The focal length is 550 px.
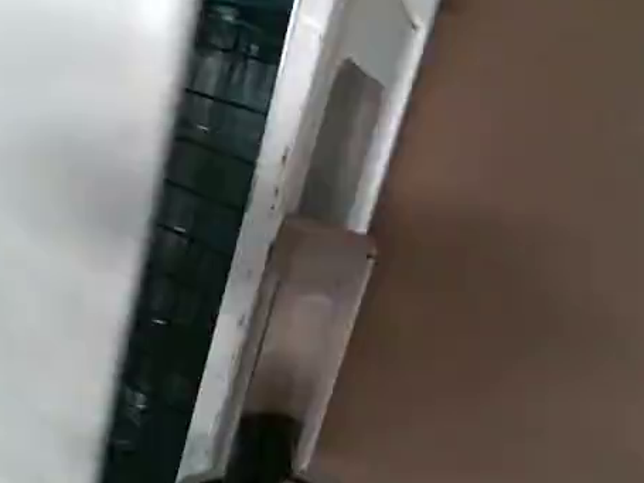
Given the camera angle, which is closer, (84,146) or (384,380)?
(84,146)

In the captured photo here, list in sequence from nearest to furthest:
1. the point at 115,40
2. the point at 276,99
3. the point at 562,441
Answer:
the point at 276,99, the point at 115,40, the point at 562,441

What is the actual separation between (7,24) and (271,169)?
0.454 ft

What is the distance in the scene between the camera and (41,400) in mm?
200

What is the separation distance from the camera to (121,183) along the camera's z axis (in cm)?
17.8

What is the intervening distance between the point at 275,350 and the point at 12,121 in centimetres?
13.9

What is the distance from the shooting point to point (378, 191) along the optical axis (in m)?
0.299

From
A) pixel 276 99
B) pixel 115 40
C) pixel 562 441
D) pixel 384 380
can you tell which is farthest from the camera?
pixel 384 380

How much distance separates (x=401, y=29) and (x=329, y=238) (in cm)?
15.3

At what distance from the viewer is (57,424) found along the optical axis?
0.198 meters

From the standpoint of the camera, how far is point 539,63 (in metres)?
0.265

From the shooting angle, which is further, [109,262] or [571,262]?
[571,262]

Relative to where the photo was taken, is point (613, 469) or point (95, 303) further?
point (613, 469)

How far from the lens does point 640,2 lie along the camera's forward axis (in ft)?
0.807

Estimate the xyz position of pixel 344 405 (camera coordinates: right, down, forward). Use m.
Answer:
(0.013, 0.097, 0.323)

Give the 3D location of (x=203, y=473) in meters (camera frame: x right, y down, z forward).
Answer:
(-0.030, 0.059, 0.138)

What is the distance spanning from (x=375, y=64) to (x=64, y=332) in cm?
16.4

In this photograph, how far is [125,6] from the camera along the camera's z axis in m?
0.171

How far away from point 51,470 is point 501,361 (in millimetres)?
212

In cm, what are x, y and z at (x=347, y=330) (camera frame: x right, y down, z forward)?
(0.6, 2.3, 14.0)

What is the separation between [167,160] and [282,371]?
20.5cm

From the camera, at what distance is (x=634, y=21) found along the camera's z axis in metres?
0.247

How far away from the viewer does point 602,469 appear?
0.265 metres
